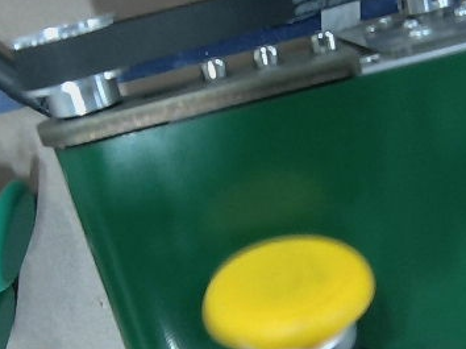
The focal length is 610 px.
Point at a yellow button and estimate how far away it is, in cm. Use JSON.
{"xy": [290, 293], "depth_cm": 14.6}
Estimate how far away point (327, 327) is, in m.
0.14
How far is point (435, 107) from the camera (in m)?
0.15
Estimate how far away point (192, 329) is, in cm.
16.8
